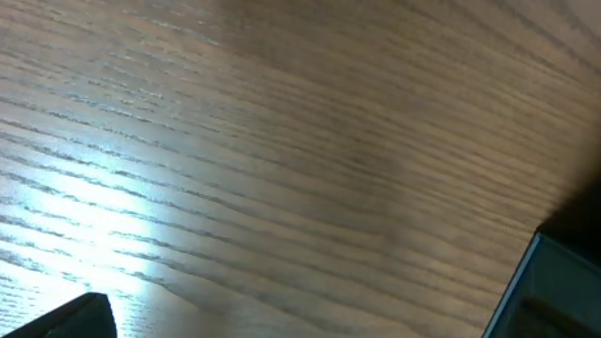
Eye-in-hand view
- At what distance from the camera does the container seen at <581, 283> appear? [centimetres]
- Roughly 24.0 cm from the viewpoint.
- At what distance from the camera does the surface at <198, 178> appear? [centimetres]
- Roughly 22.0 cm from the viewpoint.
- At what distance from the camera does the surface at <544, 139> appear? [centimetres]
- Roughly 25.5 cm from the viewpoint.
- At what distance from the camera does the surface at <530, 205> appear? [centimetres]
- Roughly 26.8 cm from the viewpoint.
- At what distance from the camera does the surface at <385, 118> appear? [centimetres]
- Roughly 23.0 cm from the viewpoint.
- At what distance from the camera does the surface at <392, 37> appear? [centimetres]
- Roughly 21.7 cm from the viewpoint.
